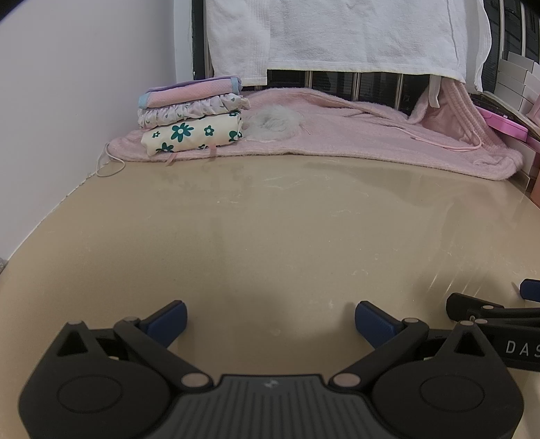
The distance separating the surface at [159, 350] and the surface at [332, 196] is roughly 250 mm.
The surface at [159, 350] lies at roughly 68 mm from the camera.
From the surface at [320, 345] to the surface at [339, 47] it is 645 mm.
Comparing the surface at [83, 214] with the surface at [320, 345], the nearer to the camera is the surface at [320, 345].
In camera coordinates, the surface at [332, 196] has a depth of 286 mm.
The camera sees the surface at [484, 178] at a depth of 383 mm.
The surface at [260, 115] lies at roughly 446 mm from the camera.
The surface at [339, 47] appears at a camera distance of 518 mm.
